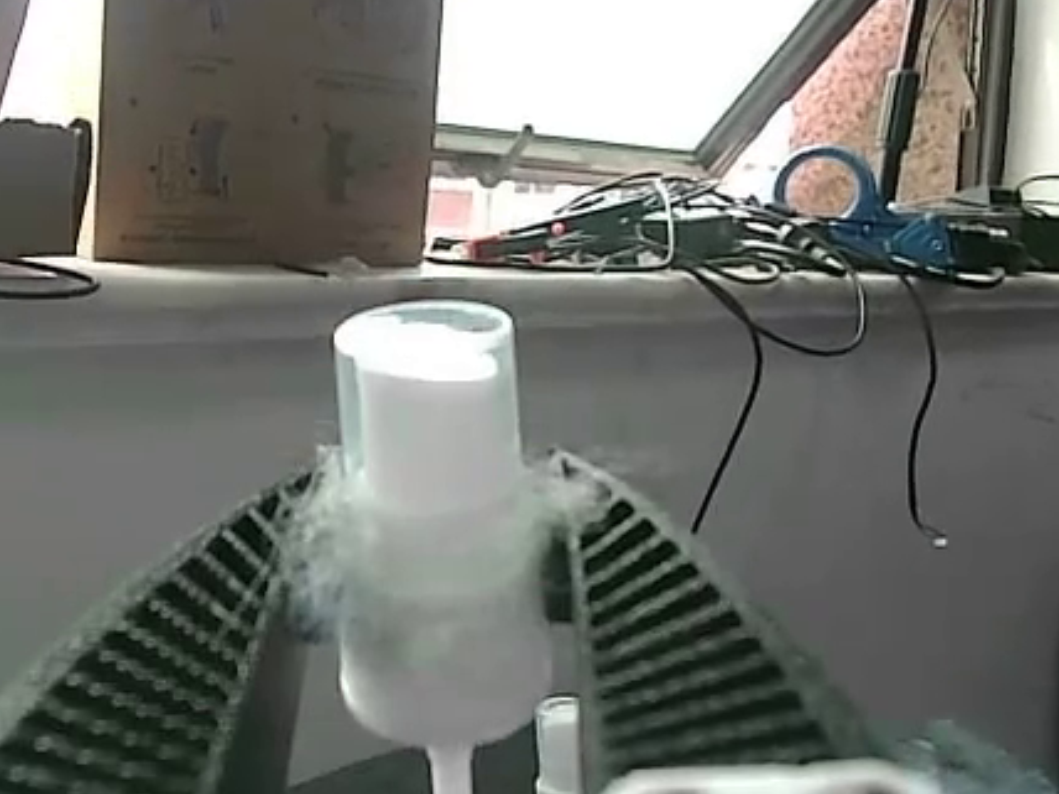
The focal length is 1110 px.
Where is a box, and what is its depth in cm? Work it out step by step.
Location: (263, 21)
Endpoints: (75, 50), (435, 75)
Span in the image = √((435 − 75)² + (75 − 50)²) = 361 px
Real span ≈ 19.6 cm
Depth = focal length × real span ÷ span in the image = 1110 × 19.6 ÷ 361 = 60.3 cm
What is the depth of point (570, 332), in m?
0.66
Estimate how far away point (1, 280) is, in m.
0.46
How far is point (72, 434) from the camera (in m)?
0.48
